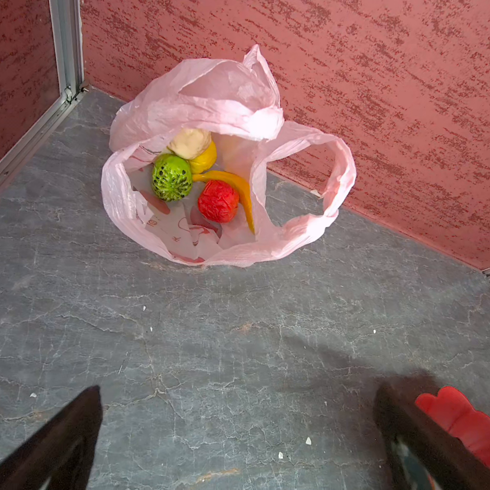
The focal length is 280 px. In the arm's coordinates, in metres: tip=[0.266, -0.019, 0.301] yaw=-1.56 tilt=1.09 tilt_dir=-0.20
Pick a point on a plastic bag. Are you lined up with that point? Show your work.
Plastic bag: pixel (212, 103)
Where the gripper would land if lowered vertically: (139, 428)
Offset right in the picture ≈ -0.016 m (as if seen from straight overhead; perspective puts the point's pixel right of the landing spot)
Offset up in the picture ≈ 0.145 m
Picture right, in the arm's axes = (cos(yaw), sin(yaw)) = (cos(-1.56), sin(-1.56)) = (0.011, -1.000)
Picture up, in the arm's axes = (-sin(yaw), cos(yaw)) = (1.000, 0.011)
Move = offset right · picture right + offset up · picture up = -0.016 · (0.011, -1.000) + 0.145 · (1.000, 0.011) = (0.145, 0.018) m
New position = tip + move = (0.266, -0.019) + (0.145, 0.018) = (0.411, -0.001) m
Distance to move = √(0.145² + 0.018²) = 0.146 m
Lined up (within 0.02 m)? 0.146 ≥ 0.02, so no
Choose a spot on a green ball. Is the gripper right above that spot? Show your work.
Green ball: pixel (172, 176)
Where the gripper would land if lowered vertically: (139, 428)
Offset right in the picture ≈ -0.014 m (as if seen from straight overhead; perspective puts the point's pixel right of the landing spot)
Offset up in the picture ≈ 0.321 m
Picture right, in the arm's axes = (cos(yaw), sin(yaw)) = (cos(-1.56), sin(-1.56)) = (0.011, -1.000)
Picture up, in the arm's axes = (-sin(yaw), cos(yaw)) = (1.000, 0.011)
Move = offset right · picture right + offset up · picture up = -0.014 · (0.011, -1.000) + 0.321 · (1.000, 0.011) = (0.321, 0.018) m
New position = tip + move = (0.266, -0.019) + (0.321, 0.018) = (0.587, -0.001) m
Distance to move = √(0.321² + 0.018²) = 0.322 m
Lined up (within 0.02 m)? 0.322 ≥ 0.02, so no
